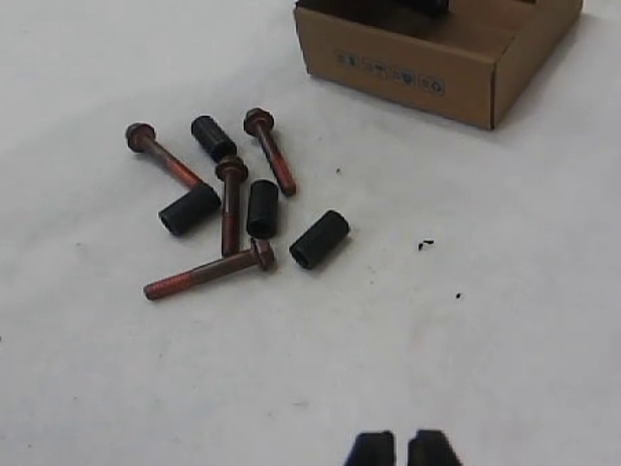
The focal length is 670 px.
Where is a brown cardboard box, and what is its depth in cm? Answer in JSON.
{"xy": [461, 65], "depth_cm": 40.4}
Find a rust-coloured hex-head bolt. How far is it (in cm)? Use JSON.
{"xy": [259, 120], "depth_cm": 43.9}
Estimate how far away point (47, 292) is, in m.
0.385
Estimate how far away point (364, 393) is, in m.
0.327
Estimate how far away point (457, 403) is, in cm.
31.9
